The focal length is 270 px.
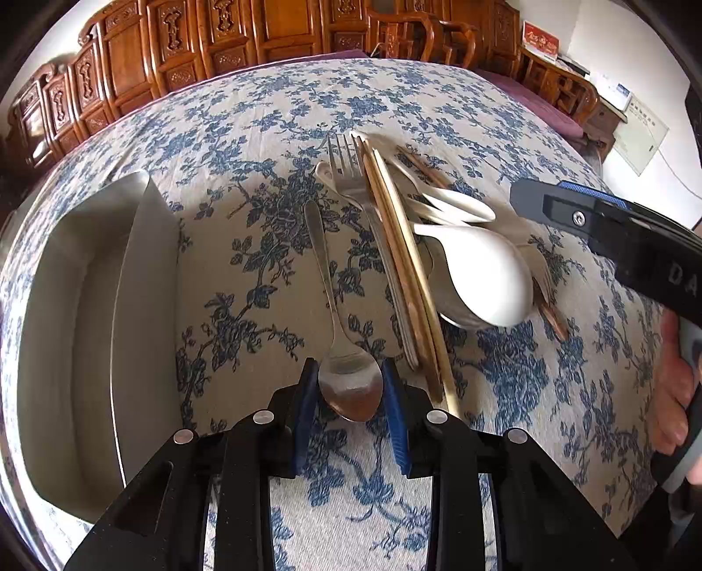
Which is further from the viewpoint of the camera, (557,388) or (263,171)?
(263,171)

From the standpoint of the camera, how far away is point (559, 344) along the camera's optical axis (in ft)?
0.451

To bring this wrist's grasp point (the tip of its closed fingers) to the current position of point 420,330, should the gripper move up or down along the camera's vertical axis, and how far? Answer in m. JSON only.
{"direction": "up", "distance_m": 0.019}

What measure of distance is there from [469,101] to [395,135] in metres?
0.215

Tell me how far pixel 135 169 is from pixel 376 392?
35.0 centimetres

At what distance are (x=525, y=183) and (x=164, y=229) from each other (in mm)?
205

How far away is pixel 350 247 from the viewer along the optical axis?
0.540 feet

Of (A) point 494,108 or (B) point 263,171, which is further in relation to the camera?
(A) point 494,108

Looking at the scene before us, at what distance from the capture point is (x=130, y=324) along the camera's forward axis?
3.55 inches

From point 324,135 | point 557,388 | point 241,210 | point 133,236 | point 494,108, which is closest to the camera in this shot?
point 133,236

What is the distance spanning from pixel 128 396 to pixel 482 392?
0.550 feet

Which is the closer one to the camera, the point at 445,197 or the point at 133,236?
the point at 133,236

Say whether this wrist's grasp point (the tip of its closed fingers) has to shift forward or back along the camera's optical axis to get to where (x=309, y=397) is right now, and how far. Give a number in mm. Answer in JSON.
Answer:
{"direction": "back", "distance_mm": 37}

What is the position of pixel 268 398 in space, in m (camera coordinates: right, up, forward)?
(-0.041, -0.049, 0.123)

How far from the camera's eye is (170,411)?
4.06 inches

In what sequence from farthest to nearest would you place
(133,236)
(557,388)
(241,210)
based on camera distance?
(241,210) > (557,388) > (133,236)

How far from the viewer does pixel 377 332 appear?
0.461 feet

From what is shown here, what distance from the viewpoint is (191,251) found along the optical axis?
0.162 m

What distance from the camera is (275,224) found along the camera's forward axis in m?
0.172

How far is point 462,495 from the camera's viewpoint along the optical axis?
0.147 feet

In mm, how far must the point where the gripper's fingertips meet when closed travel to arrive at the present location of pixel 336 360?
8

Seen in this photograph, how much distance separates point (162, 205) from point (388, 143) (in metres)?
0.198

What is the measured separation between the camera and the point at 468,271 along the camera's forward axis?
125 millimetres

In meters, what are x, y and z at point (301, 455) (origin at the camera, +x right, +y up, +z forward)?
(-0.015, -0.047, 0.070)

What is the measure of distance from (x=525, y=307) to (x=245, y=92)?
0.447 meters

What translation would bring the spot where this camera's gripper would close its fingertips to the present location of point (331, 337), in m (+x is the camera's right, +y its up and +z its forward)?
(-0.010, 0.015, 0.008)

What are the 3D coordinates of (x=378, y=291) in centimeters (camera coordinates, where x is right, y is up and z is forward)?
(1.6, 0.4, 15.1)
